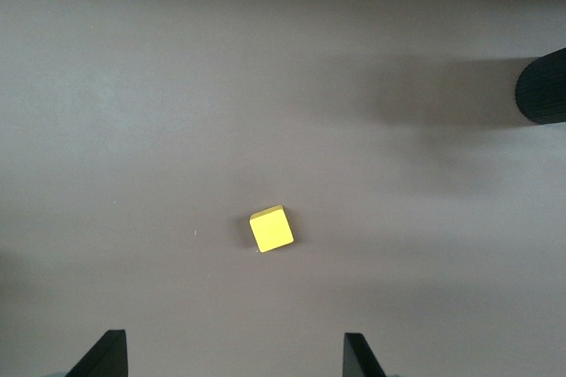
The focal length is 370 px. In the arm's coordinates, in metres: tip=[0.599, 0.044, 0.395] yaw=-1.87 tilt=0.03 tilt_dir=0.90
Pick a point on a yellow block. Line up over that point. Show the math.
Yellow block: at (271, 231)
Where the gripper would land: (260, 224)
Offset right in the picture ≈ 0.016 m
Offset up in the picture ≈ -0.010 m
Picture right, in the arm's axes = (cos(yaw), sin(yaw)) = (cos(-1.87), sin(-1.87)) = (-0.295, -0.956)
Picture up, in the arm's axes = (-sin(yaw), cos(yaw)) = (0.956, -0.295)
Move = offset right × picture right + offset up × picture up = 0.016 × (-0.295, -0.956) + (-0.010) × (0.956, -0.295) = (-0.014, -0.012) m
Target = tip + move = (0.599, 0.044) + (-0.014, -0.012) = (0.585, 0.032) m
Distance to move = √((-0.014)² + (-0.012)²) = 0.018 m
Lined up already (within 0.02 m)? 0.018 < 0.02, so yes
